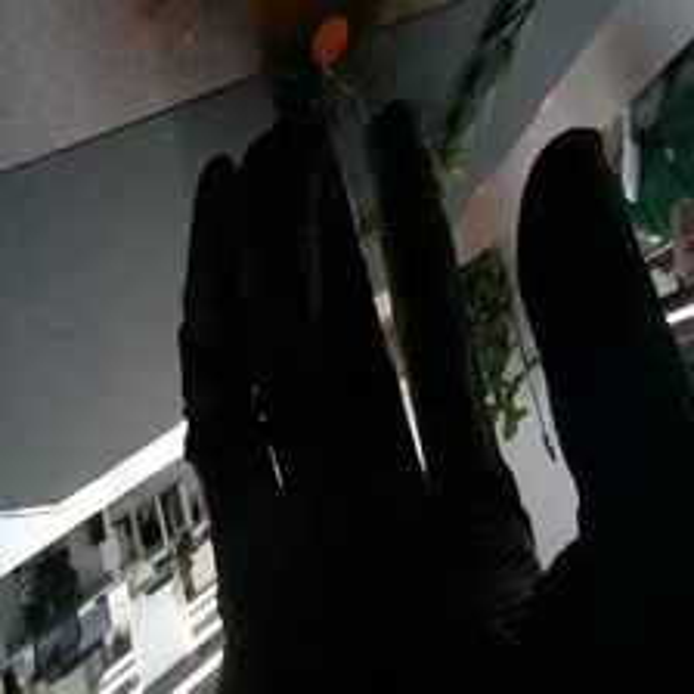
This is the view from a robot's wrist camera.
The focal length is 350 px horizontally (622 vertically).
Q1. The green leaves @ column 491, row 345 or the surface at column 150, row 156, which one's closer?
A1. surface at column 150, row 156

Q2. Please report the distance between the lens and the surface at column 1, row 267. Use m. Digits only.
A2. 0.111

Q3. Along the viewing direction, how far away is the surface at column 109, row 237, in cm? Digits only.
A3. 12.6

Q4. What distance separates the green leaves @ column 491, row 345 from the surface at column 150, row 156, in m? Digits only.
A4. 2.787

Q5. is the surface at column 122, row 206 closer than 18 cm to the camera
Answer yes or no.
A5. yes

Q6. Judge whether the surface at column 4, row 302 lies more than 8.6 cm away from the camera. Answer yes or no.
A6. yes

